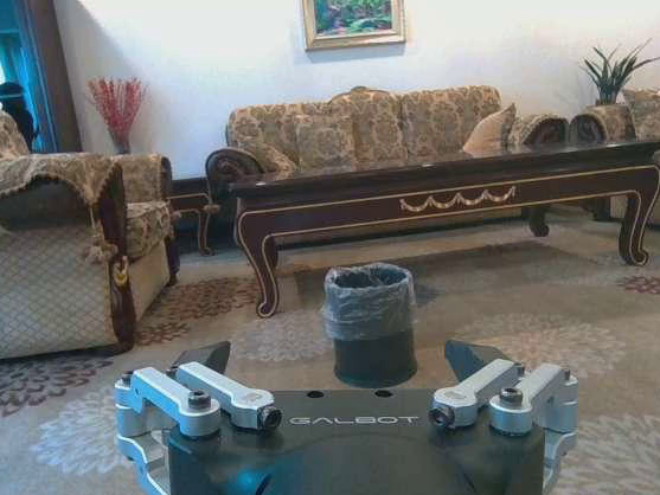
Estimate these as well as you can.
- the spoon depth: spoon not visible
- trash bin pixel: (371, 323)
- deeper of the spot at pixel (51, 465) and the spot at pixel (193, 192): the spot at pixel (193, 192)
